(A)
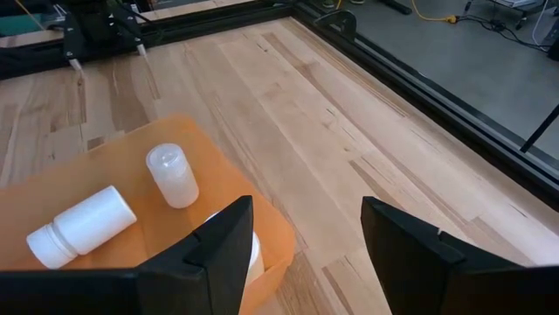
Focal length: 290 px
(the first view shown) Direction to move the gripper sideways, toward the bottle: left.
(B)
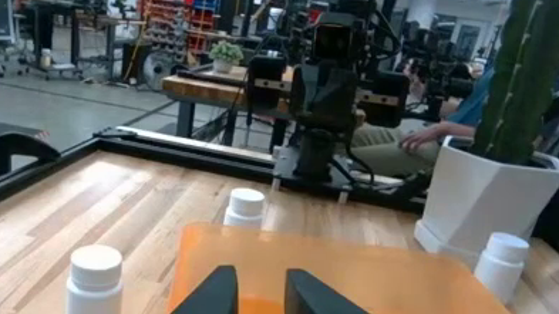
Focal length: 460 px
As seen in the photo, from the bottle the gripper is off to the right.
